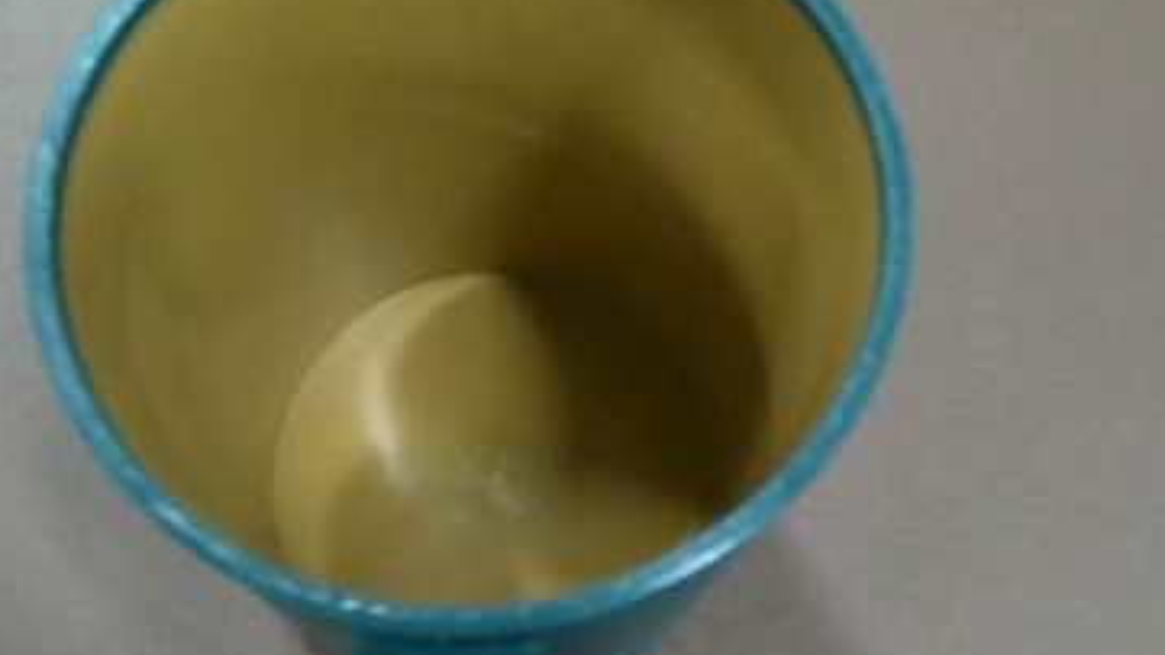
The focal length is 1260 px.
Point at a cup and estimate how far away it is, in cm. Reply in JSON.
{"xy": [469, 201], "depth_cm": 18.7}
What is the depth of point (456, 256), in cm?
20.2
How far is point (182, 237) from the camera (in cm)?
14.3
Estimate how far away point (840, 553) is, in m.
0.202
